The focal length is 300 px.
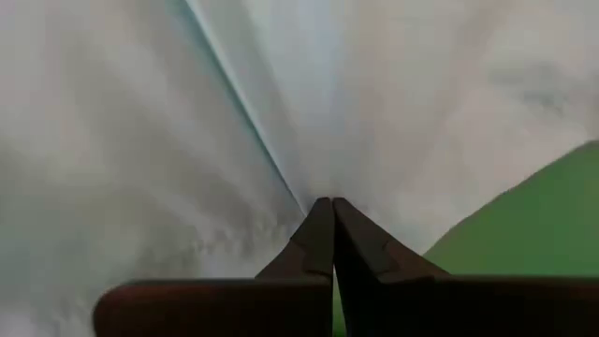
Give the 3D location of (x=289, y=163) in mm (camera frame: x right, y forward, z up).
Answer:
(-3, 113, 2)

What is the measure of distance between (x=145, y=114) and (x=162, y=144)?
1.1 centimetres

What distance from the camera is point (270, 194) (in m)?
0.113

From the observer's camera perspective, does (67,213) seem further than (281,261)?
Yes

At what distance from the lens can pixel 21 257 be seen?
0.339 feet

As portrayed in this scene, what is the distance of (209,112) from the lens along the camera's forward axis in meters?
0.102

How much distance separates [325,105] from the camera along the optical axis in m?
0.107

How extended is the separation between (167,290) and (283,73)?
8.3 cm

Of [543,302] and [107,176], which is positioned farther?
[107,176]

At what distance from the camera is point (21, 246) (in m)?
0.103

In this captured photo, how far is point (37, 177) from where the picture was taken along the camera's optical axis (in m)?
0.098

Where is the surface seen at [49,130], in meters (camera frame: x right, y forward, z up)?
(-0.077, 0.094, 0.012)

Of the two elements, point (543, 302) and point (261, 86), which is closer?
point (543, 302)

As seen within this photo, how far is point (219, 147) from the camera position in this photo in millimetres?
105

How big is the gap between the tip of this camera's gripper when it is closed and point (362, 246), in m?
0.039

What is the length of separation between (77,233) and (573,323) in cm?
13.0

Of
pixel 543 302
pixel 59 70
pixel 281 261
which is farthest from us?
pixel 59 70

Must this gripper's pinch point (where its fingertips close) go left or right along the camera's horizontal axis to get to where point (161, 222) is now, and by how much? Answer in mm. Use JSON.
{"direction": "left", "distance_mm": 59}

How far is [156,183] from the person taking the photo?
0.104 m

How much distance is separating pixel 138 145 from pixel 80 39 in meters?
0.034

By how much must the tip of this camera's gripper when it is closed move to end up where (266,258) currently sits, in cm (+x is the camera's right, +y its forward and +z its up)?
(-2.2, 0.4, -1.5)

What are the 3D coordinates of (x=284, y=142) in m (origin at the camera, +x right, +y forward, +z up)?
(-0.005, 0.110, 0.009)

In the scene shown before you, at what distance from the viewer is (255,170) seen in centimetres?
11.0

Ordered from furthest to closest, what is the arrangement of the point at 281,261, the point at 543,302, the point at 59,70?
the point at 59,70 > the point at 281,261 > the point at 543,302

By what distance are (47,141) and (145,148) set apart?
2.9 cm
